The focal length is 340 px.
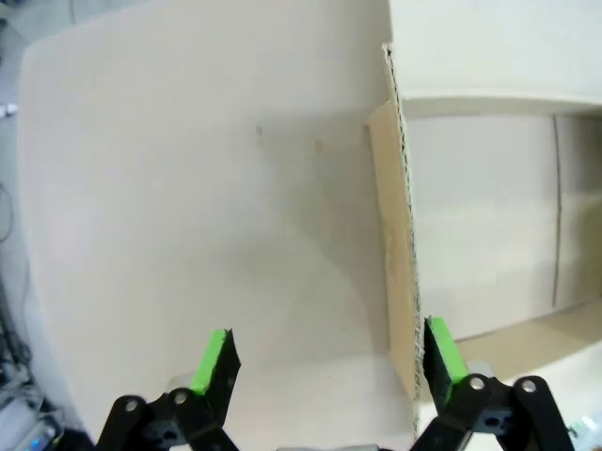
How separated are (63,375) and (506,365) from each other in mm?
540

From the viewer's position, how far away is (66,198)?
0.32 meters

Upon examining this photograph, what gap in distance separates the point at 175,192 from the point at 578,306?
1.676 ft

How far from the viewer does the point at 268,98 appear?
30.7 cm

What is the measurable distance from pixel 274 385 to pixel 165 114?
31.4 centimetres

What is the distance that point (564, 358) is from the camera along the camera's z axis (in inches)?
9.85

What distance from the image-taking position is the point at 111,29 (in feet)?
0.95

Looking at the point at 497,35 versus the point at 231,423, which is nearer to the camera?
the point at 497,35

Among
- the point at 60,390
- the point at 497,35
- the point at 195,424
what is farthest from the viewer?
the point at 60,390

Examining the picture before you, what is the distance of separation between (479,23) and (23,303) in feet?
6.00

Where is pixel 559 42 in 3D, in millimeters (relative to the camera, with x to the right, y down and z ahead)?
(213, -155, 192)

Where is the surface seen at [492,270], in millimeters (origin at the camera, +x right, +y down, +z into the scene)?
(211, 44, 335)

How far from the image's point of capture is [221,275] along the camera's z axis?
336mm

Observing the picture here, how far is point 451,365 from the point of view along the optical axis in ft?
0.32

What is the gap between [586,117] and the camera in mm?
301

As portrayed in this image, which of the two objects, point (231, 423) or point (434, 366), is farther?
point (231, 423)

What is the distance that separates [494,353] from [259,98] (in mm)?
349

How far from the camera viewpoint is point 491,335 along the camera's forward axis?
1.106ft

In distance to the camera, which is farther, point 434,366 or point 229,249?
point 229,249

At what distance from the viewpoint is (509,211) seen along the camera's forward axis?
32.4cm

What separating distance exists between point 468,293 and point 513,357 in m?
0.09

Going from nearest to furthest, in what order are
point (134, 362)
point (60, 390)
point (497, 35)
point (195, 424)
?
point (195, 424) → point (497, 35) → point (134, 362) → point (60, 390)

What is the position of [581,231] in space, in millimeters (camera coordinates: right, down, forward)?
(353, 1, 326)
